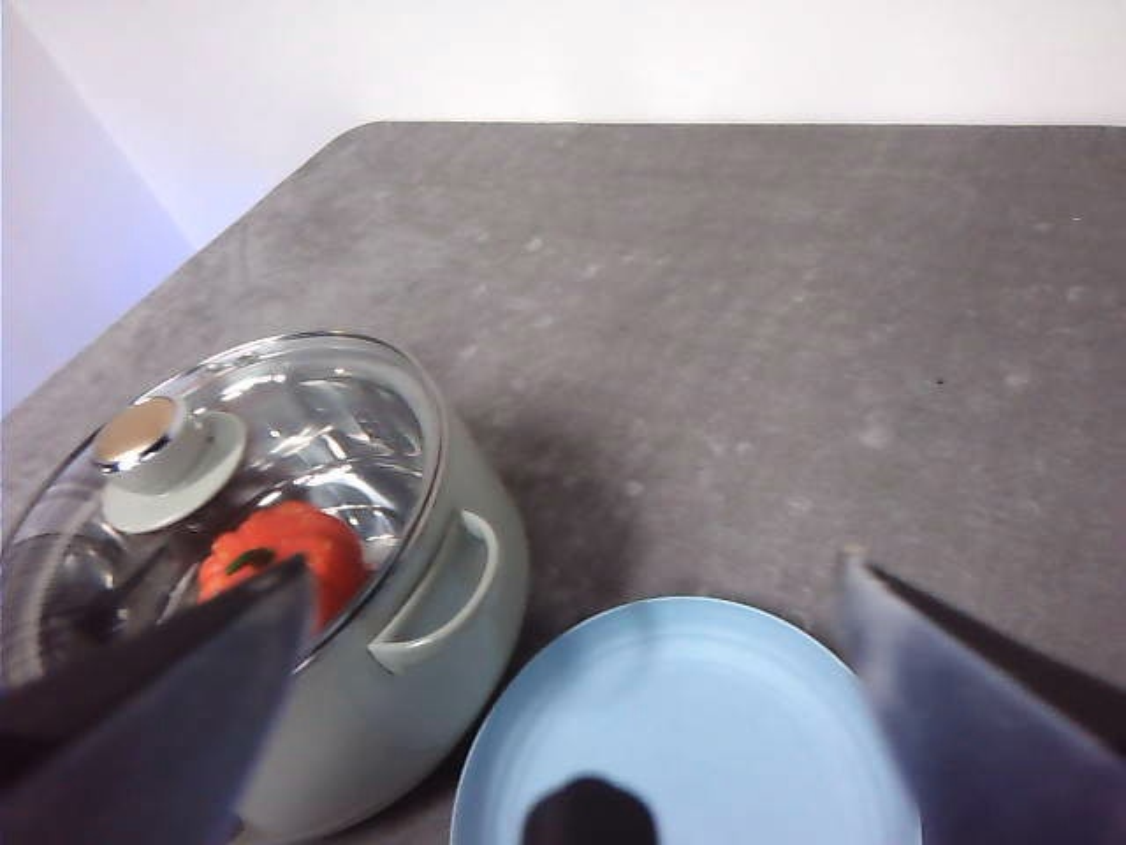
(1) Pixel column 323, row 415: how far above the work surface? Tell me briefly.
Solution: Measured up from the work surface, pixel column 323, row 415 is at 96 millimetres.
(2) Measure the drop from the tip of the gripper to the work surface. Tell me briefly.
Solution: The fingertips are 269 millimetres off the work surface.
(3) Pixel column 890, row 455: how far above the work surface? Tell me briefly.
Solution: Pixel column 890, row 455 is 0 millimetres above the work surface.
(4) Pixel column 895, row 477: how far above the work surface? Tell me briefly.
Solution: Measured up from the work surface, pixel column 895, row 477 is at 0 millimetres.
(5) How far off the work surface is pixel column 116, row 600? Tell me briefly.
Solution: Relative to the work surface, the height of pixel column 116, row 600 is 100 millimetres.
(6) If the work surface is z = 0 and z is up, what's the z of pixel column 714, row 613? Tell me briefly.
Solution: Relative to the work surface, the height of pixel column 714, row 613 is 21 millimetres.
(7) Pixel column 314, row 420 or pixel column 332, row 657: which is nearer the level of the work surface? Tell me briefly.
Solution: Of pixel column 314, row 420 and pixel column 332, row 657, pixel column 314, row 420 is lower.
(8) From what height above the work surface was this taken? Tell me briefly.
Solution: The camera is 378 millimetres above the work surface.
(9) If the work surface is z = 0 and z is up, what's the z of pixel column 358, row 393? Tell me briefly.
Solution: Pixel column 358, row 393 is 106 millimetres above the work surface.
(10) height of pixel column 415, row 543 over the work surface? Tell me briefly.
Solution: Relative to the work surface, the height of pixel column 415, row 543 is 129 millimetres.
